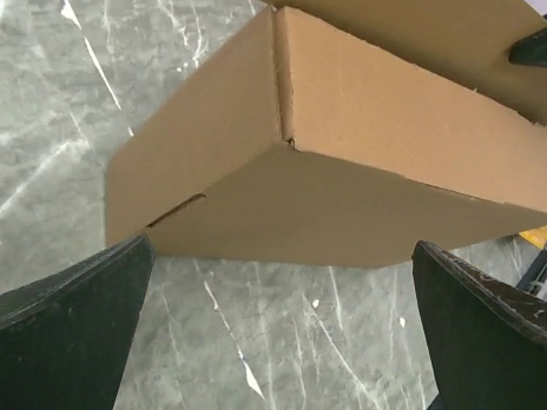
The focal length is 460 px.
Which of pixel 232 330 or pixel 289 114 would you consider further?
pixel 232 330

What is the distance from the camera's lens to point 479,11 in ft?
0.64

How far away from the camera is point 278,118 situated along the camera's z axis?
163 mm

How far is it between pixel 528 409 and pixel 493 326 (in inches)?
0.66

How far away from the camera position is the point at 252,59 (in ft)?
0.59

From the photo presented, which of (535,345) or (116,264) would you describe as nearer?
(535,345)

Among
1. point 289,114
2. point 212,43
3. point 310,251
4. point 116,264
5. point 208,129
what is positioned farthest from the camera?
point 212,43

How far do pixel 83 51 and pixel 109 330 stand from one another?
0.927 feet

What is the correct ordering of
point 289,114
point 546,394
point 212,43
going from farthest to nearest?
point 212,43, point 289,114, point 546,394

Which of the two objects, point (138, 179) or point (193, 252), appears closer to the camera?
point (138, 179)

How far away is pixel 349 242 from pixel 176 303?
12.2cm

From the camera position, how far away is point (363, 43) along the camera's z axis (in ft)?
0.64

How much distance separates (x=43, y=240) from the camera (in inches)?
10.83

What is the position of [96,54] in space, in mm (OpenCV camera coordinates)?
(-133, -113, 349)

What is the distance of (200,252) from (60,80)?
0.505ft

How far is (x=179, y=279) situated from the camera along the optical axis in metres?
0.32

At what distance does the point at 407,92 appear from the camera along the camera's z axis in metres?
0.21

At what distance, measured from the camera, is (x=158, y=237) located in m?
0.27

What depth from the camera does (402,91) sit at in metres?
0.21

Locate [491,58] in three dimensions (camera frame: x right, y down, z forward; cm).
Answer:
(11.2, -7.5, 22.8)

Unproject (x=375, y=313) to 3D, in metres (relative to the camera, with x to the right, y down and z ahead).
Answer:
(0.093, 0.099, 0.416)

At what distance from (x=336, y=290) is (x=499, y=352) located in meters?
0.32

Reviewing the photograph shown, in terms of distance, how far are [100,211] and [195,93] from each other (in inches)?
4.92
